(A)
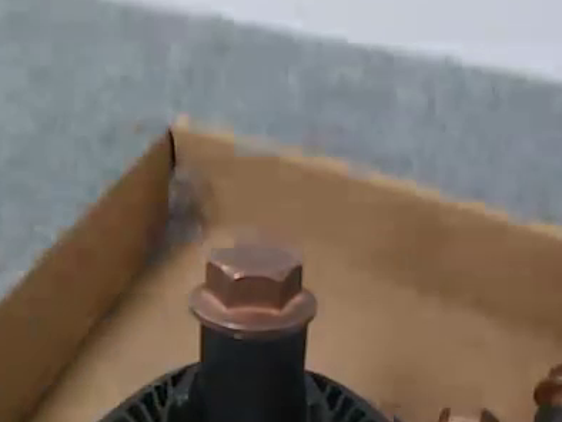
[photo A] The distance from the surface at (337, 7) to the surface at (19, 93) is 6.0 inches.
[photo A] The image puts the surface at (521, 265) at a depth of 7.2 inches.
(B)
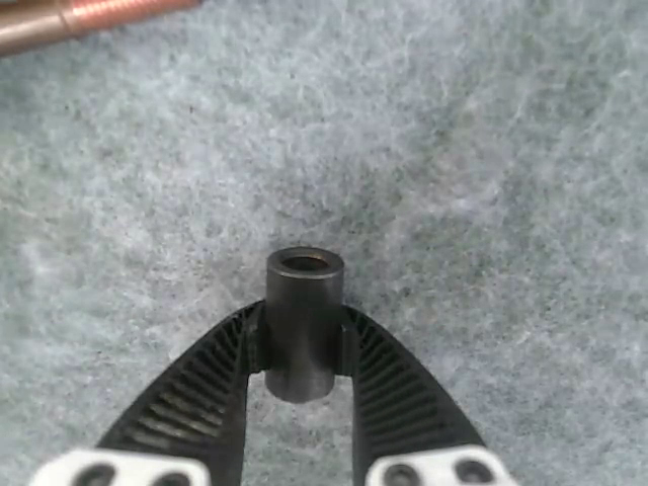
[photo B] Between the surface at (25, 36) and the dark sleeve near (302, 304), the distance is 3.4 inches.
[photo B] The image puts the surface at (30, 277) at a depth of 5.0 inches.
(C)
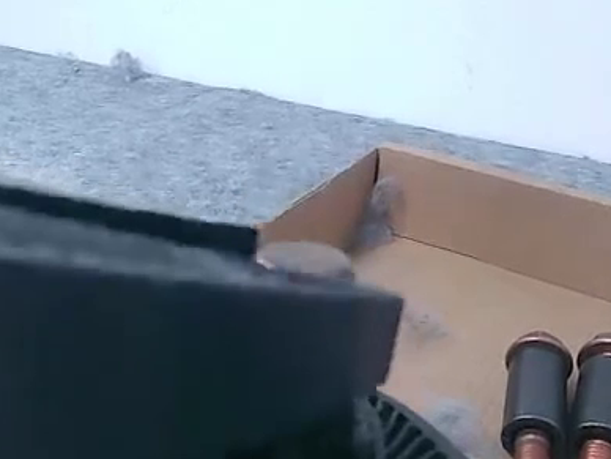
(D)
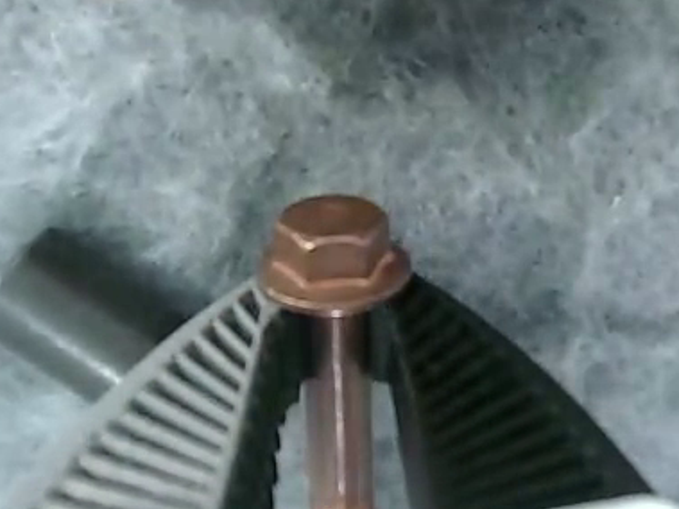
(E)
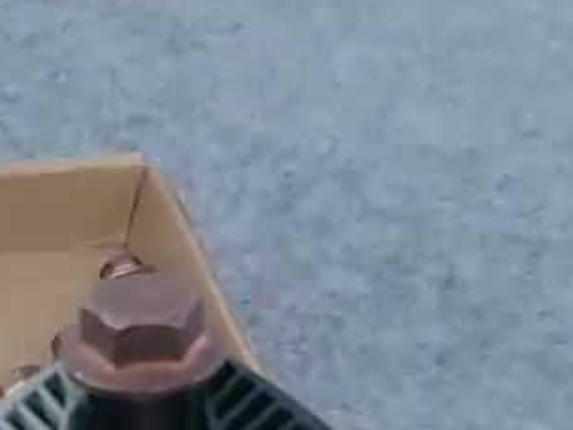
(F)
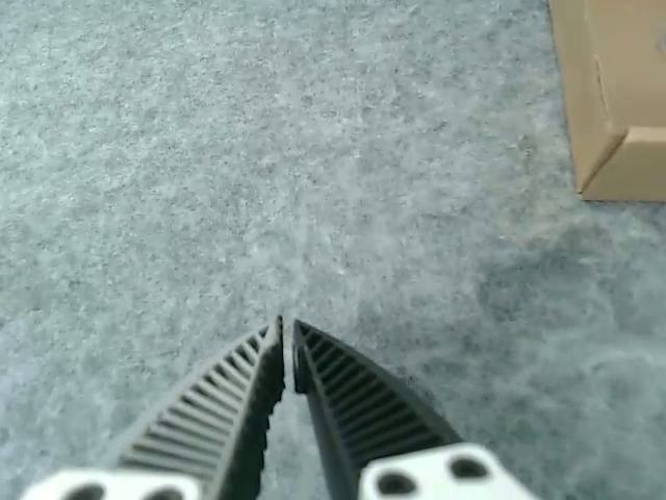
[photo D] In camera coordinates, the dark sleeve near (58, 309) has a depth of 4.8 inches.
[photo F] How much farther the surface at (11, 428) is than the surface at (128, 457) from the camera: 3.3 inches.
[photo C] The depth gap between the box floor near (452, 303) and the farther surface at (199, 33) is 8.4 inches.
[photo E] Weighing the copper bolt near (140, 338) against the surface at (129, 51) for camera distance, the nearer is the copper bolt near (140, 338).
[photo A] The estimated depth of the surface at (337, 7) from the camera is 12.2 inches.
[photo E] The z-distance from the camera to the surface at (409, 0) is 19.6 inches.
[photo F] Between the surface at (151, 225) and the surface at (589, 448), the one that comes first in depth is the surface at (589, 448).
